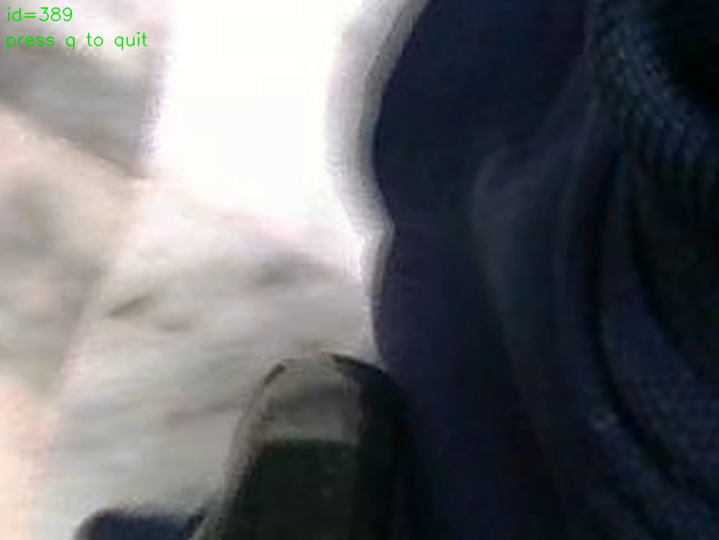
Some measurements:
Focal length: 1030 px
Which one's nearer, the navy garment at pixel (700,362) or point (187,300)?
The navy garment at pixel (700,362)
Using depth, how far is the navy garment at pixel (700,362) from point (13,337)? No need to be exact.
Around 69 centimetres
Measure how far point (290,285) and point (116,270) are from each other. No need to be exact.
Around 12 centimetres
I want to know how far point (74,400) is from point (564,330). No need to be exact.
Around 66 centimetres
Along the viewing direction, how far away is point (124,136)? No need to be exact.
Around 74 centimetres
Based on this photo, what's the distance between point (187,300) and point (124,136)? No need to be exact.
Around 13 centimetres
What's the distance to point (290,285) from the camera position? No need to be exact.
Around 70 centimetres
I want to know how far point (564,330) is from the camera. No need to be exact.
Around 6 centimetres
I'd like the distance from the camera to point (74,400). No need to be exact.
Around 69 centimetres
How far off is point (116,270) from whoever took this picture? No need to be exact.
Around 71 centimetres
